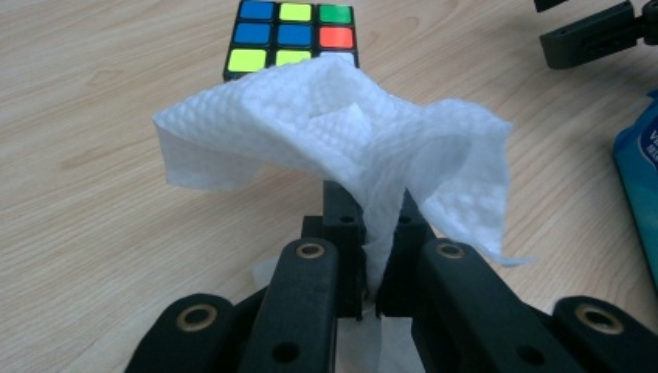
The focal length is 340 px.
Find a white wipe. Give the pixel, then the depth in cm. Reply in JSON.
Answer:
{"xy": [342, 131], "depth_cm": 9.7}

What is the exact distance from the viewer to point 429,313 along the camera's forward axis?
71 millimetres

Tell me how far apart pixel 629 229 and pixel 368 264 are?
171 millimetres

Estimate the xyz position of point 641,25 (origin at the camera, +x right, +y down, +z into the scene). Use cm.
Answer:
(16.4, -8.5, 17.6)

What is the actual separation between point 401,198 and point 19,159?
0.200 meters

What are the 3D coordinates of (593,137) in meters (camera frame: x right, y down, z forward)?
(0.164, -0.031, 0.207)

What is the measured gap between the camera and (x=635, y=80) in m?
0.240

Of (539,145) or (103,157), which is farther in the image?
(539,145)

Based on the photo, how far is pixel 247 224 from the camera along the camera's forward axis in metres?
0.160

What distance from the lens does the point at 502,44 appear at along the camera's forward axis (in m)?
0.254

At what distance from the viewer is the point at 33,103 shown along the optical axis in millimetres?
193

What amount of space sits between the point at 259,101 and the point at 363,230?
0.043 m

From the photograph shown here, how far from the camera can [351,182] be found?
0.307ft

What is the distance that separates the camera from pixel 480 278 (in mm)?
63

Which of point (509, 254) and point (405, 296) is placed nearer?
point (405, 296)

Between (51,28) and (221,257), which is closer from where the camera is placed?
(221,257)

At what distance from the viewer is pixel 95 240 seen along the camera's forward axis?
15.1 centimetres

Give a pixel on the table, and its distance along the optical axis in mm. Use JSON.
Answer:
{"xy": [95, 193], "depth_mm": 164}

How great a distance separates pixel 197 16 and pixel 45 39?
0.100 meters
